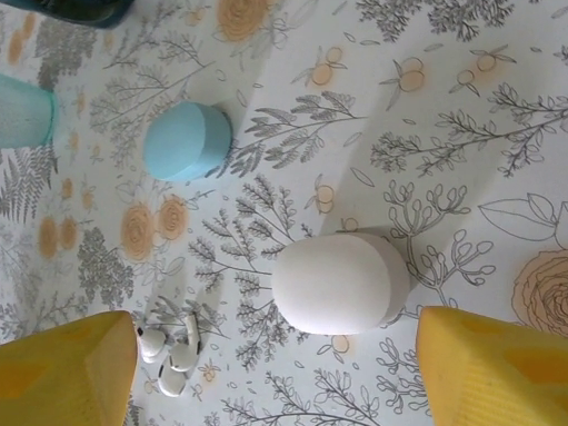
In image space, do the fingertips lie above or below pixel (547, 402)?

above

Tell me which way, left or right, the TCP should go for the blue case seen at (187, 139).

left

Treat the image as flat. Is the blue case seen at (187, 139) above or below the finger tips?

above

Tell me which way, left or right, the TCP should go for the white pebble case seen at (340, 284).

right

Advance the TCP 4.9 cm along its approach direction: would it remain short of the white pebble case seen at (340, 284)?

yes

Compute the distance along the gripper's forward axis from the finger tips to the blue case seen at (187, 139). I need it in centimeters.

approximately 15.8 cm

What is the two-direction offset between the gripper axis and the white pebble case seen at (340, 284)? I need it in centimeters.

right 2.7 cm; down 4.4 cm

